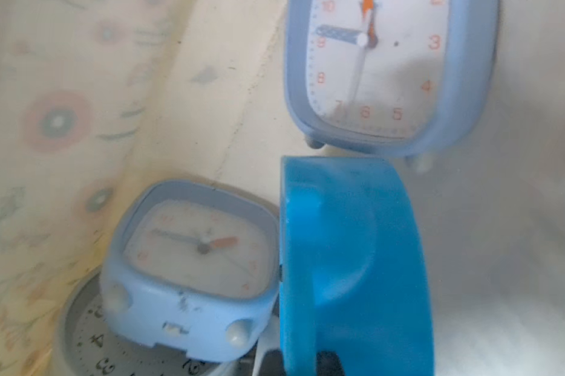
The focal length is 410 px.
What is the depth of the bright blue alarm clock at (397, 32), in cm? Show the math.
Real span ≈ 9.7 cm
Edge pixels: (287, 19), (494, 44)
Span in pixels = √((494 − 287)² + (44 − 19)²) = 209 px
Distance = focal length × real span ÷ span in pixels = 410 × 9.7 ÷ 209 = 19.0 cm
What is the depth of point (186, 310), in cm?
19.0
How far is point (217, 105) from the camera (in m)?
0.245
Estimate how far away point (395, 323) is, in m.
0.095
